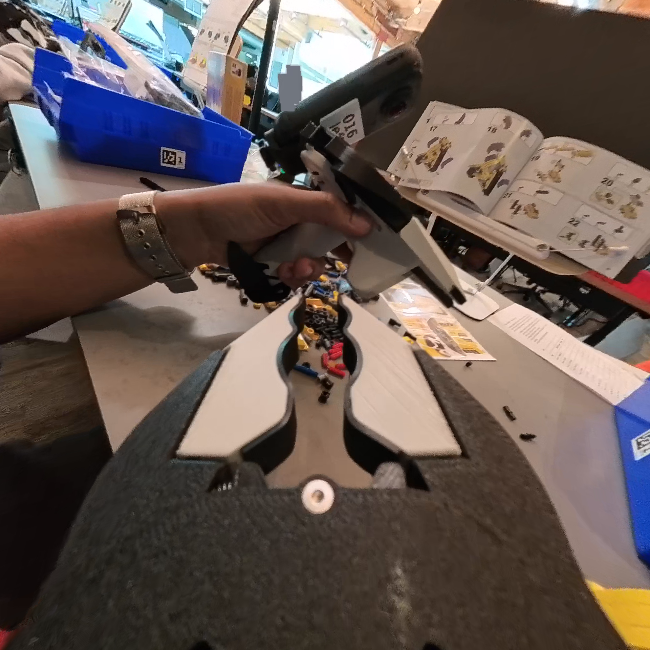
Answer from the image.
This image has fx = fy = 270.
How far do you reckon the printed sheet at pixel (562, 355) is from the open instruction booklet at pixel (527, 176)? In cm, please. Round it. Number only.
31
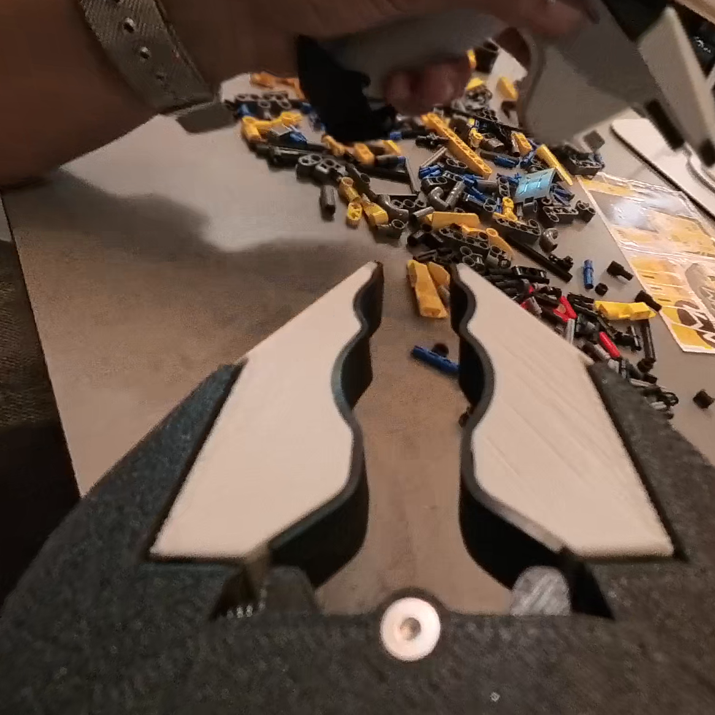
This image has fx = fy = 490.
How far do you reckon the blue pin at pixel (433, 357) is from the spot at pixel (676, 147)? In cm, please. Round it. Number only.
15
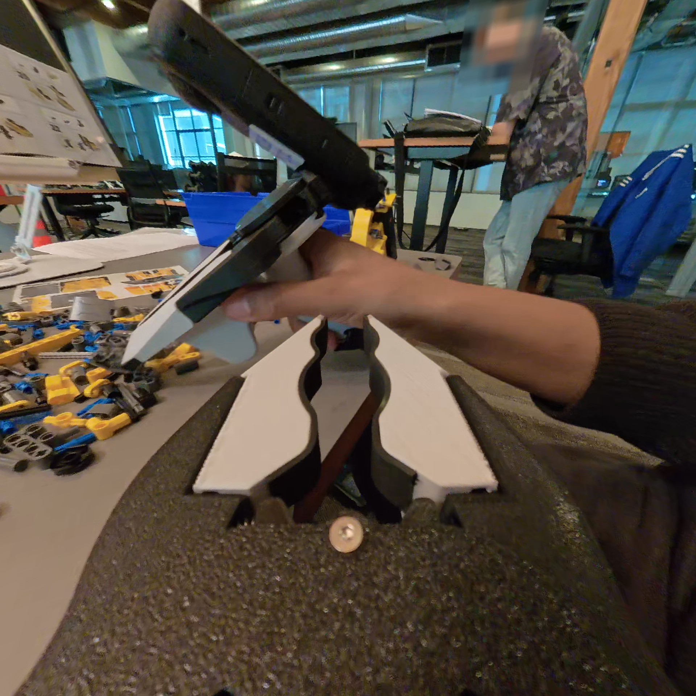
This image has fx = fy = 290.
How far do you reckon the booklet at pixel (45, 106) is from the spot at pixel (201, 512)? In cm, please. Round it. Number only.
61
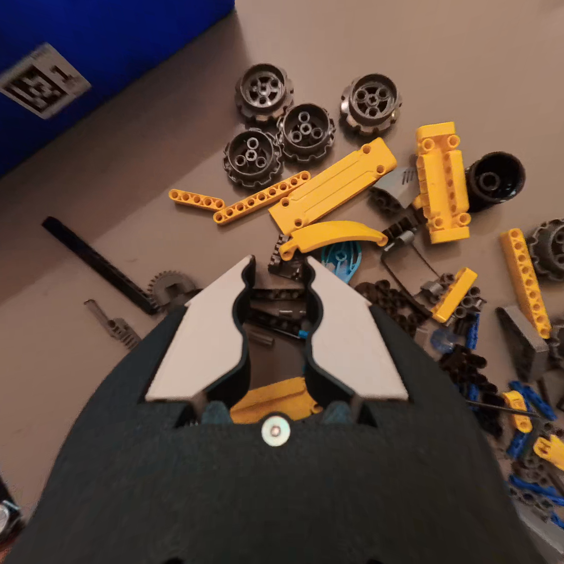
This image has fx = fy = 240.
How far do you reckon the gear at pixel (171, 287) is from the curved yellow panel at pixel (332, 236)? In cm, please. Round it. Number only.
11
